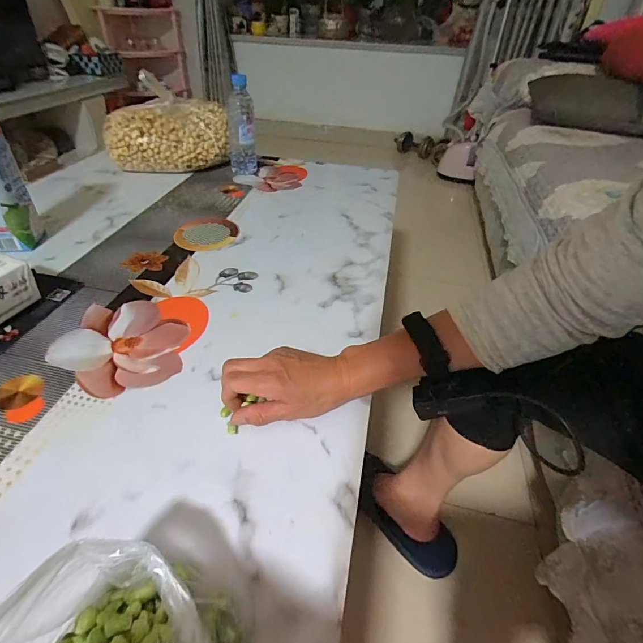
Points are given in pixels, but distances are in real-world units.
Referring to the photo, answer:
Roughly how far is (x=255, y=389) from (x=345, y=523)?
139 mm

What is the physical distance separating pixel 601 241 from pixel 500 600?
2.333ft

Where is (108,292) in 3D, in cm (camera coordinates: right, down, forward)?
(-31.5, -4.3, 56.4)

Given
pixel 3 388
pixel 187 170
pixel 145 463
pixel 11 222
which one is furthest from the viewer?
pixel 187 170

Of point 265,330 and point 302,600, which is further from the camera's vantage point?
point 265,330

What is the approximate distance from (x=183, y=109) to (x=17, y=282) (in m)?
0.65

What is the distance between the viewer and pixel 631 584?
457mm

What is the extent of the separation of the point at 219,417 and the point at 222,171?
755mm

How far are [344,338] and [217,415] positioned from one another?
190 millimetres

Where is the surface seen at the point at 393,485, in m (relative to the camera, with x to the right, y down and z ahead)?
(0.124, 0.285, 0.699)

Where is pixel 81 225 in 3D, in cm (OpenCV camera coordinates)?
(-45.6, -18.3, 71.6)

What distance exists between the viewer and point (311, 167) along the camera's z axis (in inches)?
40.08

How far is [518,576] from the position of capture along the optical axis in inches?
29.63

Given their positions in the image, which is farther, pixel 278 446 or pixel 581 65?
pixel 581 65

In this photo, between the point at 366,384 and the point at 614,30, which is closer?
the point at 366,384

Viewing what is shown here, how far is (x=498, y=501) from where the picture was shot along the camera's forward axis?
2.722 ft

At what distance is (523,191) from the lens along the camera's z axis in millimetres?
1191

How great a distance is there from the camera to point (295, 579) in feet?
0.99

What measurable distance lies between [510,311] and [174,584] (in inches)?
13.24

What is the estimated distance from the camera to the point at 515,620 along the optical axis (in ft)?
2.31

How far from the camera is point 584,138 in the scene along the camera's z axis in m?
1.35

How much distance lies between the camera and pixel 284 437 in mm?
396

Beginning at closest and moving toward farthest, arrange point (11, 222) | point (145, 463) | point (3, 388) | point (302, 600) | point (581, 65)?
point (302, 600)
point (145, 463)
point (3, 388)
point (11, 222)
point (581, 65)
